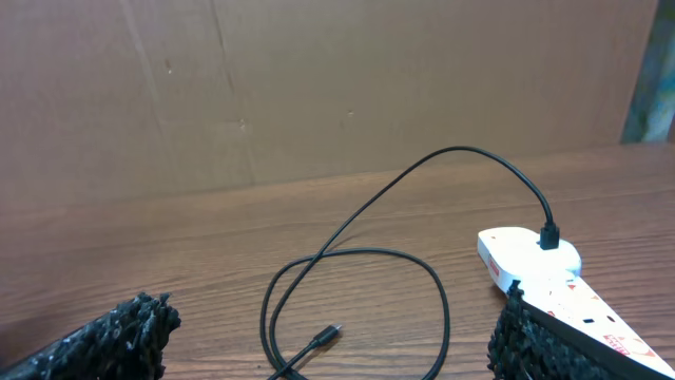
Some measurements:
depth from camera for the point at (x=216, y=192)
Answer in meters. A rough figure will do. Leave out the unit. 0.64
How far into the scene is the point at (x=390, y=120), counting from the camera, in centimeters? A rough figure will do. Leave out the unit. 60
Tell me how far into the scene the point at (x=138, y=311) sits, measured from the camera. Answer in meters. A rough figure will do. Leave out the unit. 0.08
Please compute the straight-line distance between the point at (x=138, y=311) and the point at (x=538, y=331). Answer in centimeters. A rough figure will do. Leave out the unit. 9
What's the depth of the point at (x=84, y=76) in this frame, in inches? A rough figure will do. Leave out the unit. 23
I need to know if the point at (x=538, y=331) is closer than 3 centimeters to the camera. No.
